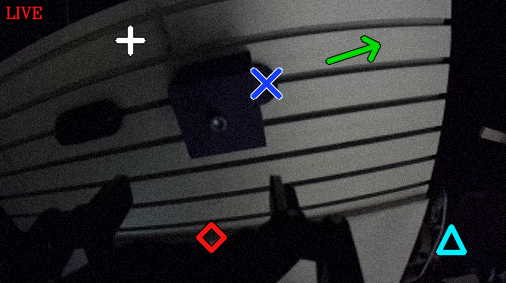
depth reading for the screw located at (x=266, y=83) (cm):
29.5
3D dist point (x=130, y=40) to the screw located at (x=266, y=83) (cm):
15.4
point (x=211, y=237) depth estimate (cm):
43.8
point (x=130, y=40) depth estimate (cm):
27.4
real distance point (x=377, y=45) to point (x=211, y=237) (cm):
36.0
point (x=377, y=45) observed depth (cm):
28.1
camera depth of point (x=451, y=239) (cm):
207.7
